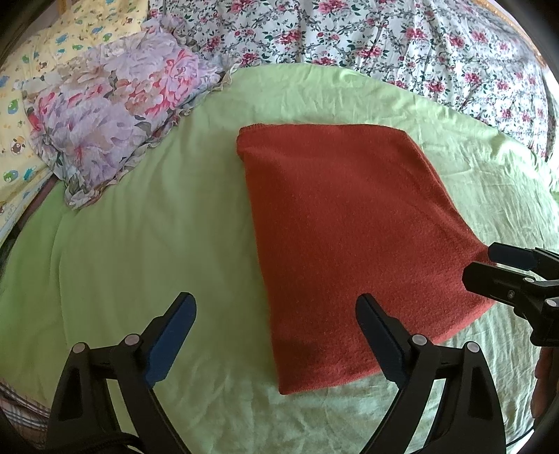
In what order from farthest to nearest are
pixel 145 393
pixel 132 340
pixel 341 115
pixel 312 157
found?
1. pixel 341 115
2. pixel 312 157
3. pixel 132 340
4. pixel 145 393

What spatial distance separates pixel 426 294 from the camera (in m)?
0.14

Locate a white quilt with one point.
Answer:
[367,38]

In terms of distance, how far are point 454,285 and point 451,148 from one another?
0.33m

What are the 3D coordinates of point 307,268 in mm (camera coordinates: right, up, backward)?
(25, -29, -174)

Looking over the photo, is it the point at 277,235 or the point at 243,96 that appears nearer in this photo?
the point at 277,235

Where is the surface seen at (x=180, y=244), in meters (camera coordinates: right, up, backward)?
(-0.108, -0.013, -0.224)

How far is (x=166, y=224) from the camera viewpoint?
23.8 cm

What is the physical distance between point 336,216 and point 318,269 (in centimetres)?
5.3

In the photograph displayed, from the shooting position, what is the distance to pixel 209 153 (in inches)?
11.88

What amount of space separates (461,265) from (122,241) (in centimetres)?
38.4

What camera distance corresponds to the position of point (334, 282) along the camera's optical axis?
16.4 cm

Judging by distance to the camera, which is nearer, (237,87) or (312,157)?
(312,157)

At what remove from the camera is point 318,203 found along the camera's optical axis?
203 mm

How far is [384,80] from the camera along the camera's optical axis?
1.179 ft

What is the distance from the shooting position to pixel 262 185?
0.23 m

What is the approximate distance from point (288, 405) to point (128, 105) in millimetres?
456

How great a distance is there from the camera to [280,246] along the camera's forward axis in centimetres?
19.1

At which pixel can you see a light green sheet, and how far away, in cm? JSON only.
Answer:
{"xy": [147, 224], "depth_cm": 23.8}

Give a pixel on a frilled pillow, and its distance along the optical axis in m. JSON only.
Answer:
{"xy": [115, 115], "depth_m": 0.240}
